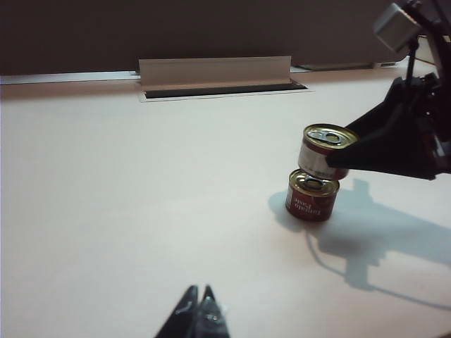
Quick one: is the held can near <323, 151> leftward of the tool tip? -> No.
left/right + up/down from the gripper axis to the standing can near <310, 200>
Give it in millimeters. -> 89 right, then 110 down
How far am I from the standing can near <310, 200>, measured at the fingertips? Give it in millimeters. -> 255
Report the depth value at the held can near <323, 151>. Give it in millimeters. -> 306
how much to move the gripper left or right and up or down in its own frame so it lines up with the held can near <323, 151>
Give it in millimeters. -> 95 right, then 53 down
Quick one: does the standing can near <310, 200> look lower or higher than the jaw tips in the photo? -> Higher.
